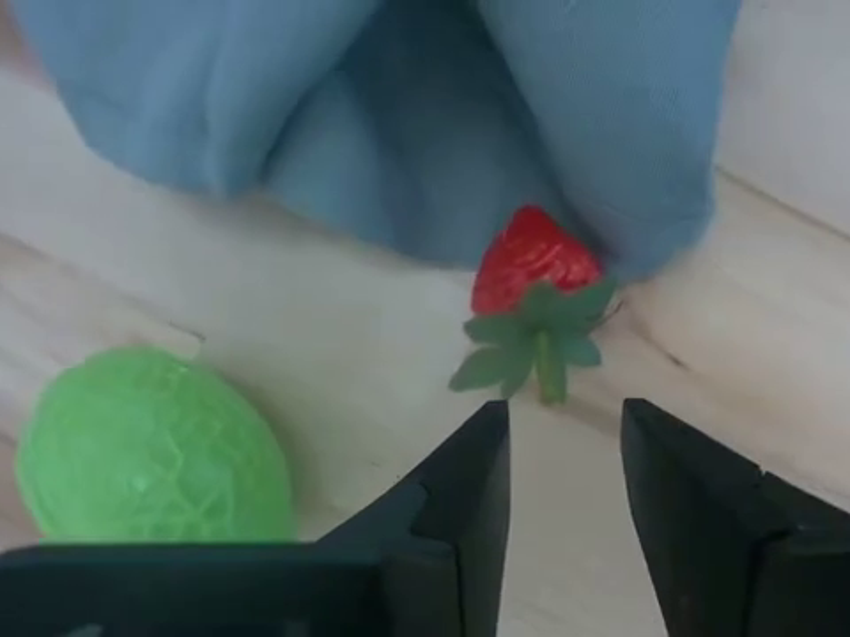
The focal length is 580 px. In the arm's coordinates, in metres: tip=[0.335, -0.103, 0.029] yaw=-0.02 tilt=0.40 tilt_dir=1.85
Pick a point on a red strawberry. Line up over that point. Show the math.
Red strawberry: at (542, 291)
Spot straight below the gripper: (572, 397)
Offset right in the image ≈ -0.007 m
Offset up in the image ≈ 0.026 m
Image right, in the arm's axes = (cos(yaw), sin(yaw)) = (cos(-0.02), sin(-0.02)) = (1.000, -0.020)
Image up, in the arm's axes = (-sin(yaw), cos(yaw)) = (0.020, 1.000)
Move = offset right * image right + offset up * image up = -0.007 * (1.000, -0.020) + 0.026 * (0.020, 1.000) = (-0.006, 0.026) m
New position = tip + move = (0.335, -0.103) + (-0.006, 0.026) = (0.329, -0.077) m
Distance to move = sqrt((-0.006)^2 + 0.026^2) = 0.027 m
Lined up to begin with (within 0.02 m)? 0.027 >= 0.02, so no
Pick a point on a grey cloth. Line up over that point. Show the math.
Grey cloth: at (417, 114)
Spot straight below the gripper: (572, 397)
Offset right in the image ≈ -0.042 m
Offset up in the image ≈ 0.075 m
Image right, in the arm's axes = (cos(yaw), sin(yaw)) = (cos(-0.02), sin(-0.02)) = (1.000, -0.020)
Image up, in the arm's axes = (-sin(yaw), cos(yaw)) = (0.020, 1.000)
Move = offset right * image right + offset up * image up = -0.042 * (1.000, -0.020) + 0.075 * (0.020, 1.000) = (-0.041, 0.076) m
New position = tip + move = (0.335, -0.103) + (-0.041, 0.076) = (0.294, -0.027) m
Distance to move = sqrt((-0.041)^2 + 0.076^2) = 0.086 m
Lined up to begin with (within 0.02 m)? 0.086 >= 0.02, so no
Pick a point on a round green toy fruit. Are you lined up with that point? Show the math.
Round green toy fruit: at (149, 453)
Spot straight below the gripper: (572, 397)
Offset right in the image ≈ -0.087 m
Offset up in the image ≈ -0.009 m
Image right, in the arm's axes = (cos(yaw), sin(yaw)) = (cos(-0.02), sin(-0.02)) = (1.000, -0.020)
Image up, in the arm's axes = (-sin(yaw), cos(yaw)) = (0.020, 1.000)
Move = offset right * image right + offset up * image up = -0.087 * (1.000, -0.020) + (-0.009) * (0.020, 1.000) = (-0.087, -0.007) m
New position = tip + move = (0.335, -0.103) + (-0.087, -0.007) = (0.248, -0.110) m
Distance to move = sqrt((-0.087)^2 + (-0.007)^2) = 0.087 m
Lined up (within 0.02 m)? 0.087 >= 0.02, so no
